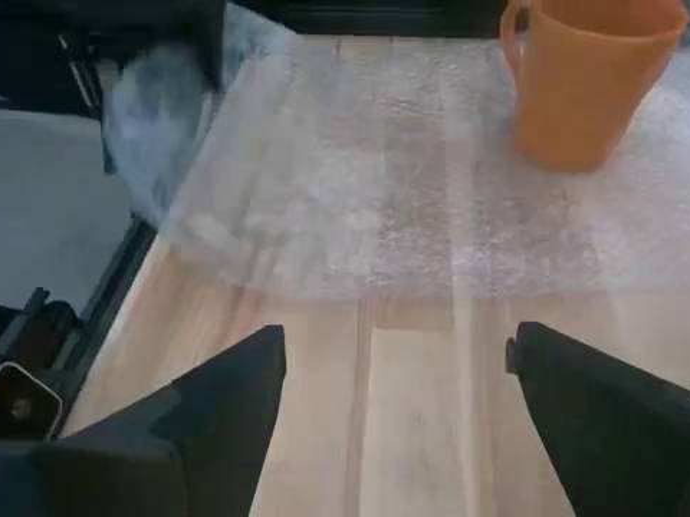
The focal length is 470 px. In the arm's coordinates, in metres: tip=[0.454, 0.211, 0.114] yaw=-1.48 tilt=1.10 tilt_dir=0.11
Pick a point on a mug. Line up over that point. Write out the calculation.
Mug: at (591, 78)
Where the gripper would land: (389, 494)
Gap right in the image ≈ 0.131 m
Gap up in the image ≈ 0.211 m
Image right, in the arm's axes = (cos(yaw), sin(yaw)) = (cos(-1.48), sin(-1.48)) = (0.091, -0.996)
Image up, in the arm's axes = (-sin(yaw), cos(yaw)) = (0.996, 0.091)
Move = gap right · image right + gap up · image up = 0.131 · (0.091, -0.996) + 0.211 · (0.996, 0.091) = (0.222, -0.111) m
New position = tip + move = (0.454, 0.211) + (0.222, -0.111) = (0.676, 0.100) m
Length of the move = √(0.222² + (-0.111)²) = 0.248 m
Lined up before the move (within 0.02 m)? 0.248 ≥ 0.02, so no
